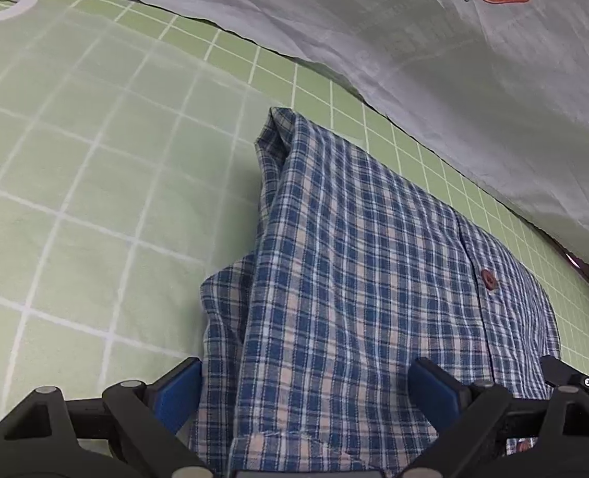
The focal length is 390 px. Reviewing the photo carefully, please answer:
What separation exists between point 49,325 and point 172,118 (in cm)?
13.6

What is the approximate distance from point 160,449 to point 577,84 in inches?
19.22

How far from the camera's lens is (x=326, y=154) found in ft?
0.618

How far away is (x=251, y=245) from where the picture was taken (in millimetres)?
201

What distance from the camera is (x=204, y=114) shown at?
0.751 feet

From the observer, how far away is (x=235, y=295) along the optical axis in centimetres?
15.4

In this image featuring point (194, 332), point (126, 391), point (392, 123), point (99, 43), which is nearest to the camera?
point (126, 391)

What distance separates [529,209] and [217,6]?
1.567 feet

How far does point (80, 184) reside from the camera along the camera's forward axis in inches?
6.33

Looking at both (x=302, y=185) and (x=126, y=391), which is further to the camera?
(x=302, y=185)

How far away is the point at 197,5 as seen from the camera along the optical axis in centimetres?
27.4

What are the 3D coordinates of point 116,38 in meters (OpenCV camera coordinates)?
(-0.118, -0.135, 0.217)

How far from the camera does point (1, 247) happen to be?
0.415ft

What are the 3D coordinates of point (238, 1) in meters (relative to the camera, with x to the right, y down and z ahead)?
(-0.049, -0.205, 0.289)

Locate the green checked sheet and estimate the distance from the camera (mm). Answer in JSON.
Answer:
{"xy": [47, 206], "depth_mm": 147}

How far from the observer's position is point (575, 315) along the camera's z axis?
51.1 cm

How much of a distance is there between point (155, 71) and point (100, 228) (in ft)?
0.398

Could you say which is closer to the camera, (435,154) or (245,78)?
(245,78)
